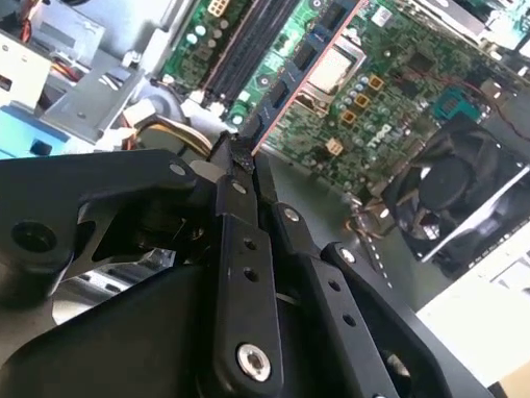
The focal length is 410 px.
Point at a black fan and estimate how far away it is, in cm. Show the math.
Position in the image: (463, 193)
Edges: (411, 249), (508, 151)
Size in the image = sqrt((508 - 411)^2 + (249 - 151)^2) = 138 px
True size ≈ 8.9 cm
Distance from the camera = focal length * true size / size in the image = 410 * 8.9 / 138 = 26.4 cm
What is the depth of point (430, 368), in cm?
8.4
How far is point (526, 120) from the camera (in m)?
0.294
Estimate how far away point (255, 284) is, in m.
0.080
